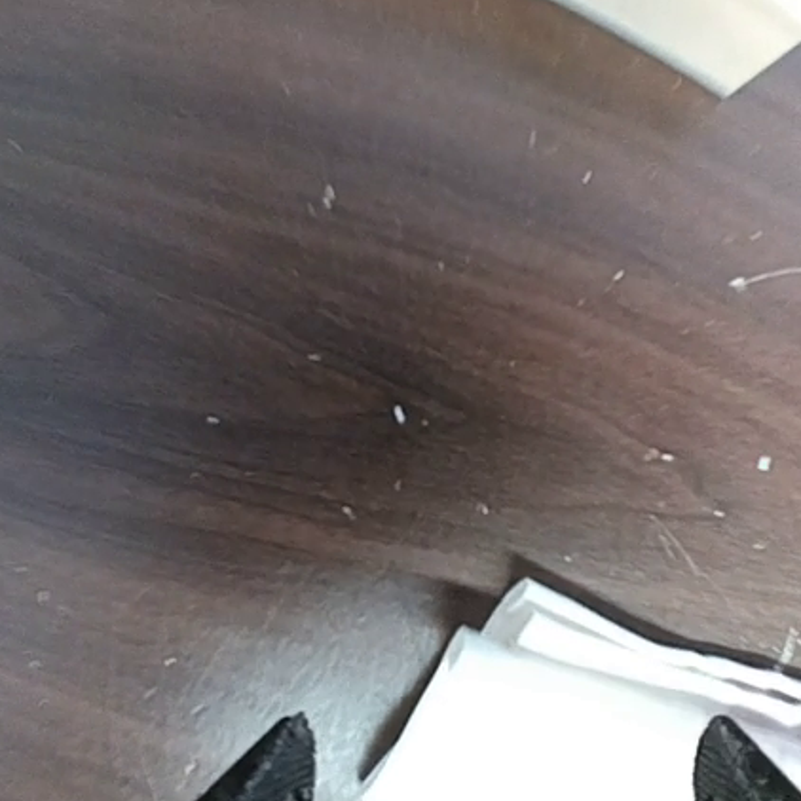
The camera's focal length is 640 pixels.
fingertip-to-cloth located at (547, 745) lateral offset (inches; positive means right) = 0.5
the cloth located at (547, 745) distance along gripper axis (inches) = 1.6
